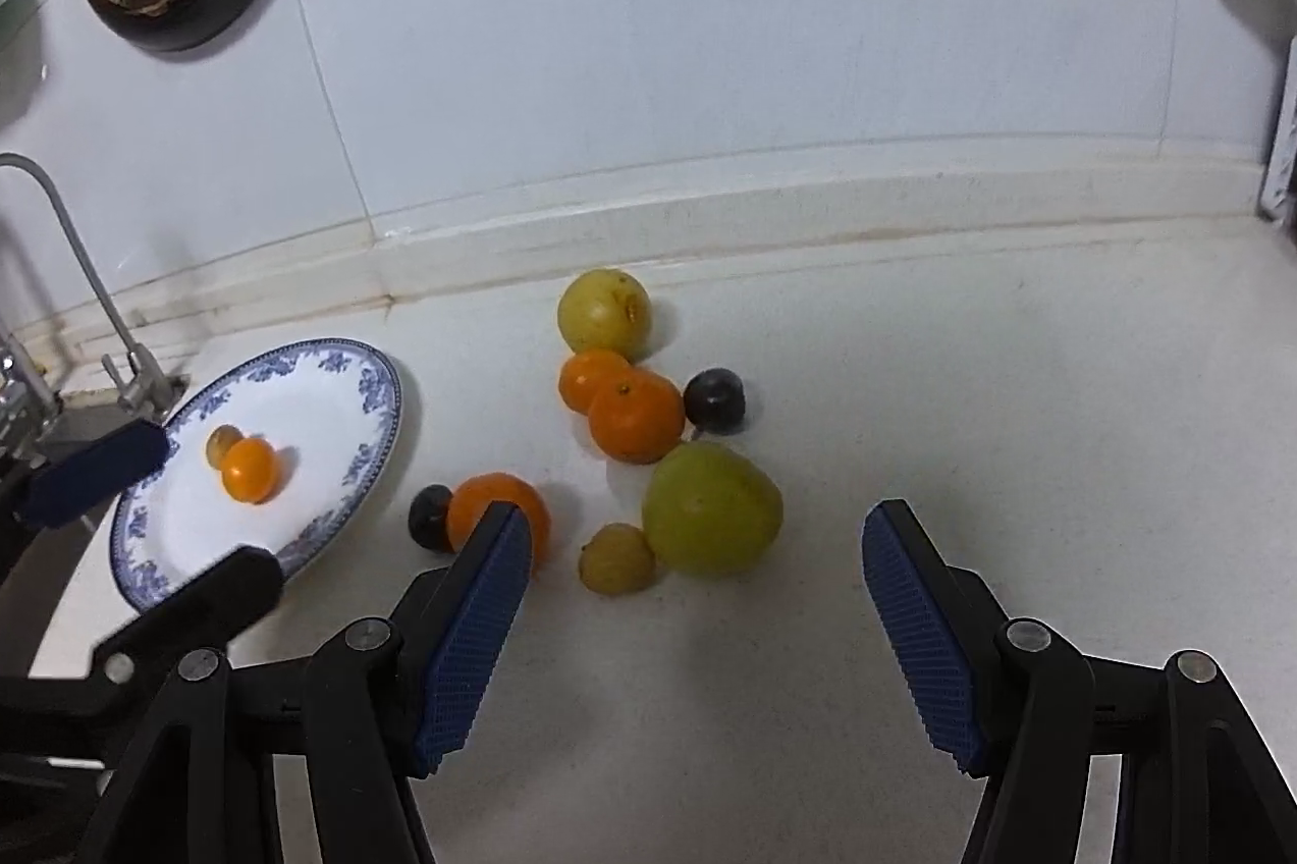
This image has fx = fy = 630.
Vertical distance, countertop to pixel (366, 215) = 0.063 m
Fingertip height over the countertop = 0.094 m
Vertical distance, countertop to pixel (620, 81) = 0.119 m
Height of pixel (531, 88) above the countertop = 0.125 m
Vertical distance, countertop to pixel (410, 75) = 0.151 m
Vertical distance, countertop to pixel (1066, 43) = 0.129 m
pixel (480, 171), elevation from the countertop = 0.077 m
